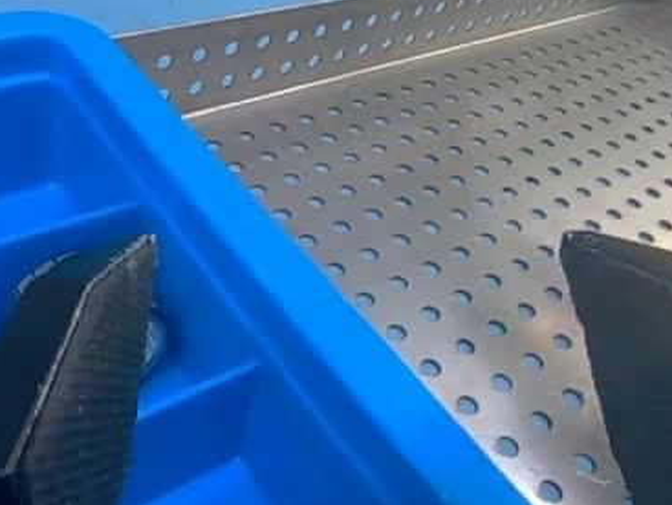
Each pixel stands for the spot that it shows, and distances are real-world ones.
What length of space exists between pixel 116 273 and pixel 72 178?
130 millimetres

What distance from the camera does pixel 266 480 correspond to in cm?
16.3

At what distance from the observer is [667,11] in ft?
1.53

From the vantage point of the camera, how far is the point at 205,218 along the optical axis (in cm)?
15.5

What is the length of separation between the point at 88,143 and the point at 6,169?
31 mm

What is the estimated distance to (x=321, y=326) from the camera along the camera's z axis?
0.14 metres

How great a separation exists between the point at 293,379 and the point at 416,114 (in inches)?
8.31

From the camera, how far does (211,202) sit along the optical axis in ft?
0.52

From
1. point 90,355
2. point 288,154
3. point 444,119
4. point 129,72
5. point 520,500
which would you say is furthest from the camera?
point 444,119

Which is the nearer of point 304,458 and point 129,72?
point 304,458

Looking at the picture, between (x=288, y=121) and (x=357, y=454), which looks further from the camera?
(x=288, y=121)

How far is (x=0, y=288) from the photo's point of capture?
16.5 centimetres

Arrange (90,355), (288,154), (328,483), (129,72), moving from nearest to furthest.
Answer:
(90,355) < (328,483) < (129,72) < (288,154)

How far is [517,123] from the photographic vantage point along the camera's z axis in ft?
1.13

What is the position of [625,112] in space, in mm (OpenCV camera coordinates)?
(144, -70, 363)

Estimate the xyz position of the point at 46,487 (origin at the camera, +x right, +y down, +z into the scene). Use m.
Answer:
(-0.026, 0.021, 0.064)

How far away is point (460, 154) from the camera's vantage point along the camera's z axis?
31.6 cm

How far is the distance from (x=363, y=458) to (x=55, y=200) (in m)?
0.13

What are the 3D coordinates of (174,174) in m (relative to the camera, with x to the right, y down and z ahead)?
(-0.037, -0.018, 0.162)

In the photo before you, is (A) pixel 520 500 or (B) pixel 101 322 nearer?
(B) pixel 101 322

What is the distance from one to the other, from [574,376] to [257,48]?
0.17 m

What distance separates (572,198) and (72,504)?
269 mm

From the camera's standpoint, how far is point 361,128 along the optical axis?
1.033 feet
